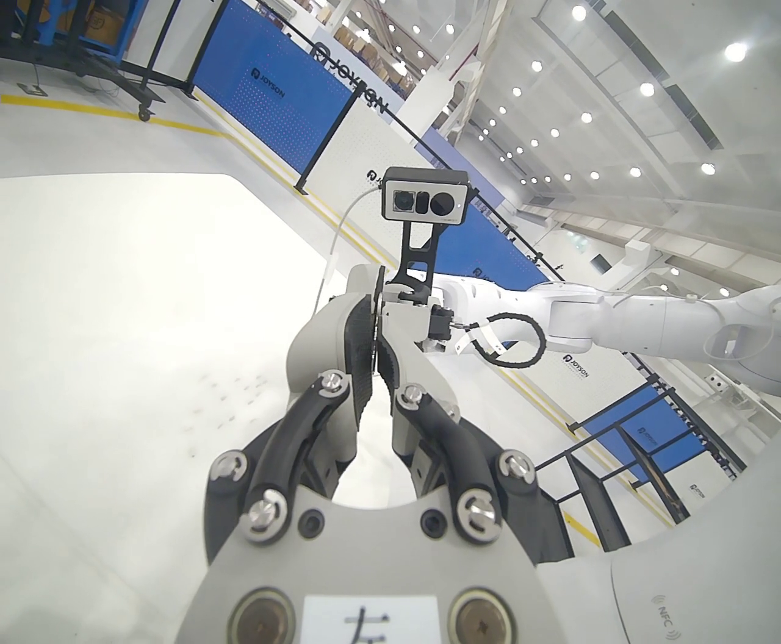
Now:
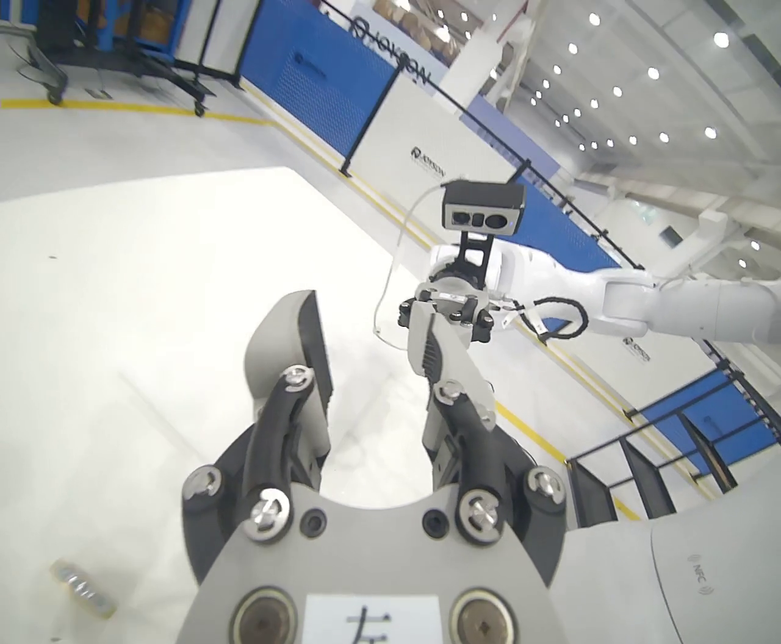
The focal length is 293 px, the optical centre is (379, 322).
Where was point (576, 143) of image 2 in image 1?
[519, 177]
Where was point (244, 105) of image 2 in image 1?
[196, 115]
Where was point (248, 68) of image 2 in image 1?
[201, 78]
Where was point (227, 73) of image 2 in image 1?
[179, 81]
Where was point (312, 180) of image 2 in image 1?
[265, 195]
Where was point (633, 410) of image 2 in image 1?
[575, 424]
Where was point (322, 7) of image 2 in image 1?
[284, 28]
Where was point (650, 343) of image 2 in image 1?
[587, 360]
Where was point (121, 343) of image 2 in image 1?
out of view
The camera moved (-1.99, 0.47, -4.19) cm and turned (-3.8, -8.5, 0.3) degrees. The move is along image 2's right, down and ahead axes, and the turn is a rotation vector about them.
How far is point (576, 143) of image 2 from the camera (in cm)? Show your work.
Same point in image 1: (519, 177)
Lens distortion: too large to triangulate
Estimated depth ≈ 618.0 cm
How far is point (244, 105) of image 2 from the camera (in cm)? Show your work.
Same point in image 1: (196, 115)
Lens distortion: too large to triangulate
Estimated depth ≈ 264.3 cm
